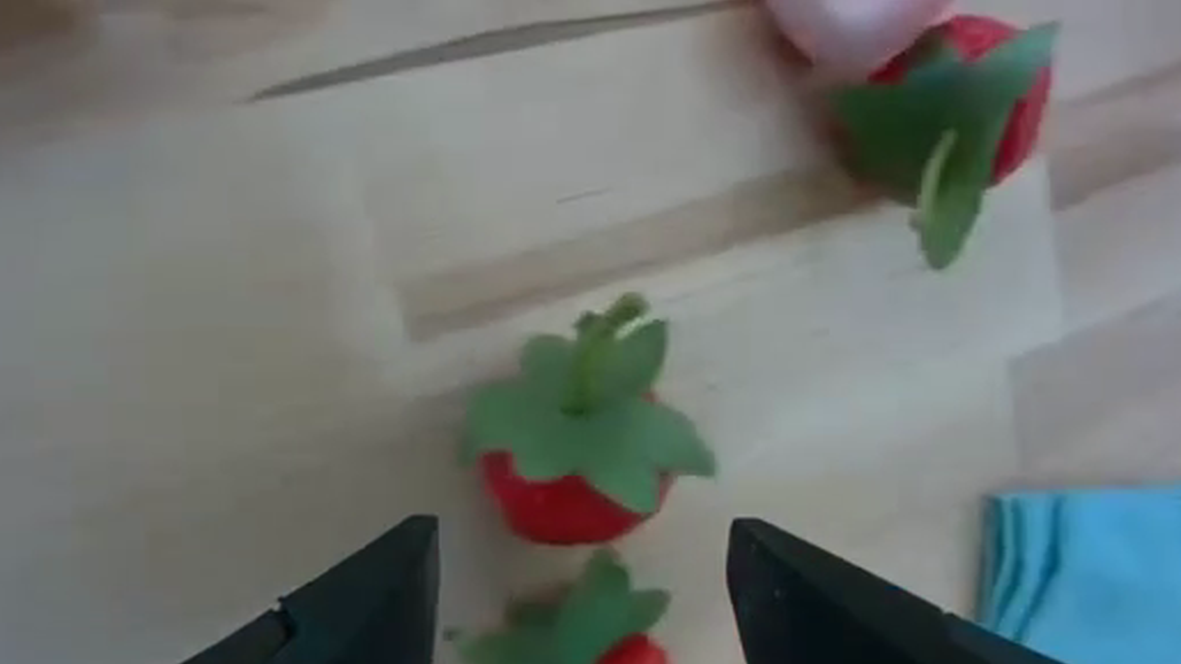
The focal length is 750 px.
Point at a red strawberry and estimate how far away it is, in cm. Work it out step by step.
Position in the image: (943, 116)
Endpoints: (913, 46), (1014, 171)
Apparent size = √((1014 − 913)² + (171 − 46)²) = 161 px
Real size ≈ 3.0 cm
Depth = focal length × real size ÷ apparent size = 750 × 3.0 ÷ 161 = 14.0 cm
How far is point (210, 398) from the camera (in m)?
0.120
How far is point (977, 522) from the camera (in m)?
0.178
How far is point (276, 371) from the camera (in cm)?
12.3
